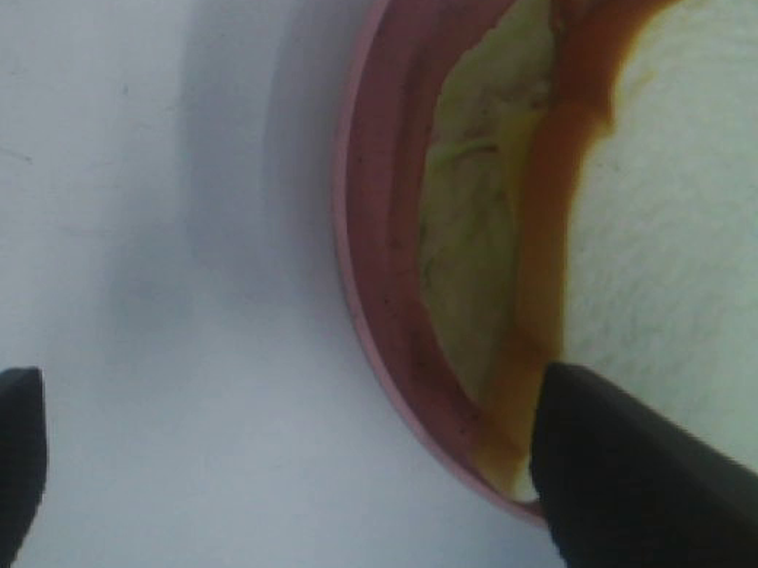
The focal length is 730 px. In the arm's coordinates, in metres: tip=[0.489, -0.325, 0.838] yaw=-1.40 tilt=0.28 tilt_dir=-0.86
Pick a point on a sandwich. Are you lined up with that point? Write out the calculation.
Sandwich: at (656, 201)
Going straight down, the gripper lands at: (211, 277)
Error right in the image ≈ 0.100 m
Error up in the image ≈ 0.025 m
Image right, in the arm's axes = (cos(yaw), sin(yaw)) = (cos(-1.40), sin(-1.40)) = (0.170, -0.985)
Image up, in the arm's axes = (-sin(yaw), cos(yaw)) = (0.985, 0.170)
Move = error right · image right + error up · image up = 0.100 · (0.170, -0.985) + 0.025 · (0.985, 0.170) = (0.042, -0.094) m
New position = tip + move = (0.489, -0.325) + (0.042, -0.094) = (0.531, -0.419) m
Distance to move = √(0.042² + (-0.094)²) = 0.103 m
Lined up (within 0.02 m)? 0.103 ≥ 0.02, so no
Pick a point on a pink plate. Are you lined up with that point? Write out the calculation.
Pink plate: at (375, 242)
Going straight down, the gripper lands at: (211, 277)
Error right in the image ≈ 0.043 m
Error up in the image ≈ 0.010 m
Image right, in the arm's axes = (cos(yaw), sin(yaw)) = (cos(-1.40), sin(-1.40)) = (0.170, -0.985)
Image up, in the arm's axes = (-sin(yaw), cos(yaw)) = (0.985, 0.170)
Move = error right · image right + error up · image up = 0.043 · (0.170, -0.985) + 0.010 · (0.985, 0.170) = (0.017, -0.041) m
New position = tip + move = (0.489, -0.325) + (0.017, -0.041) = (0.506, -0.366) m
Distance to move = √(0.017² + (-0.041)²) = 0.044 m
Lined up (within 0.02 m)? 0.044 ≥ 0.02, so no
